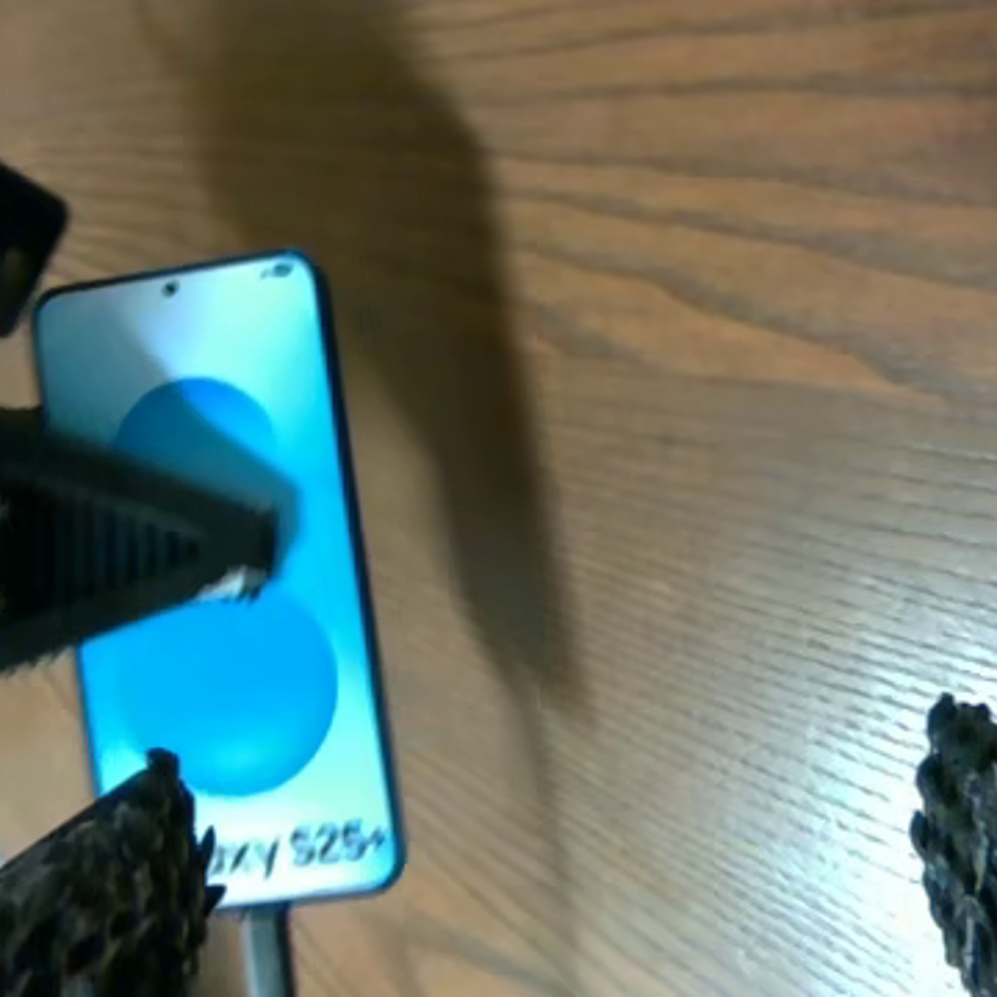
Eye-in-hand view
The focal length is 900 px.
Q: Along the gripper's pointing direction, would the phone at (x=189, y=358) lie beyond a 5.9cm advance? Answer yes or no.
A: yes
Q: The phone at (x=189, y=358), relative to the gripper: left side or right side?
A: Looks like left.
Q: Self-check: in my camera frame, up or down to aim at the phone at (x=189, y=358)?
A: In the picture, up.
